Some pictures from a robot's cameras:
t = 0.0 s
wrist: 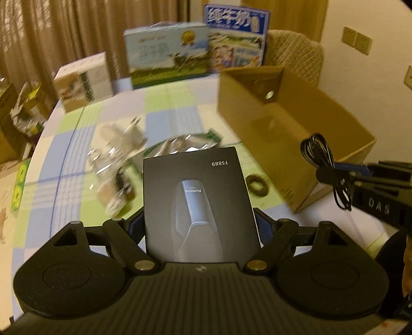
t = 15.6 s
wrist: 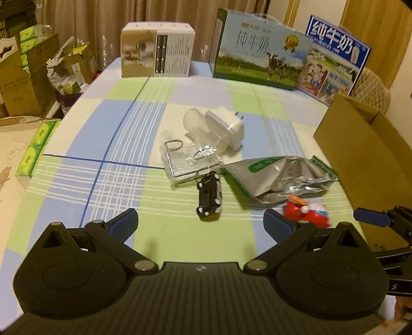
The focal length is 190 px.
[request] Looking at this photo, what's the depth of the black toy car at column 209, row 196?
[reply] Roughly 23.1 cm.
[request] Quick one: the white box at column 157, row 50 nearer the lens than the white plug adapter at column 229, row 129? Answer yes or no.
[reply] No.
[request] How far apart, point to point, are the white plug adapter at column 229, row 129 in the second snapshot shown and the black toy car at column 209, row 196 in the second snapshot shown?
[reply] Roughly 10.2 cm.
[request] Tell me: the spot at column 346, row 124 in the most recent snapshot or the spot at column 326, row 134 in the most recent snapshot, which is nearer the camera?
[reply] The spot at column 346, row 124 in the most recent snapshot.
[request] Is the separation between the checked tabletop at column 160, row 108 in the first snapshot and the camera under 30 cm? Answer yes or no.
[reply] No.
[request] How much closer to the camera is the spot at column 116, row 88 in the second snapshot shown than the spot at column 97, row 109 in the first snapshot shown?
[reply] 12.5 cm.
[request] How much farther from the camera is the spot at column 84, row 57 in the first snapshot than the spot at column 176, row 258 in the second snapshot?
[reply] 89.3 cm.
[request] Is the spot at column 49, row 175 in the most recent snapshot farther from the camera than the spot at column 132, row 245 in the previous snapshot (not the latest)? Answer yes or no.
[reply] Yes.
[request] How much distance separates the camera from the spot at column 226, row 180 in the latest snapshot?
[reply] Roughly 28.1 cm.
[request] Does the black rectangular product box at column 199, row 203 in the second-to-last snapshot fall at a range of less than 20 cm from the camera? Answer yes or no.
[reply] Yes.
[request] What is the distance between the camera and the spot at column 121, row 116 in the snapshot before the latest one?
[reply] Roughly 49.7 cm.
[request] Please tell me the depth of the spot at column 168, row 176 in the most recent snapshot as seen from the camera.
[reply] Roughly 25.4 cm.
